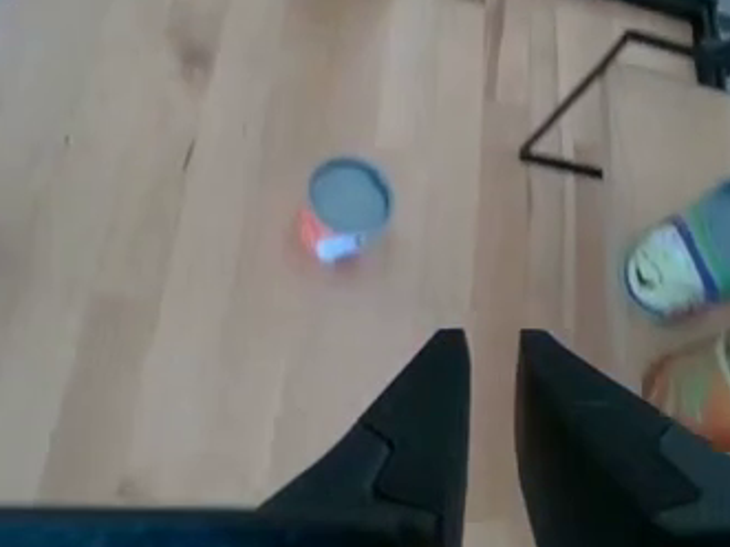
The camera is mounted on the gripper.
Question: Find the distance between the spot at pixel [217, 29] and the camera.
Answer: ~60.9 cm.

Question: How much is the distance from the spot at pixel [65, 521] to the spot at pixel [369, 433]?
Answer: ~3.9 cm.

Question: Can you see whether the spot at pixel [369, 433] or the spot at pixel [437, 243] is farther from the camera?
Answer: The spot at pixel [437, 243].

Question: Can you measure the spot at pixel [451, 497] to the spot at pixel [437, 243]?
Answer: ~52.8 cm.

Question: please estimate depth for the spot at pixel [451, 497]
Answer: ~6.6 cm.

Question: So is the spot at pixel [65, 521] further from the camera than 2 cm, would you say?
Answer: Yes.

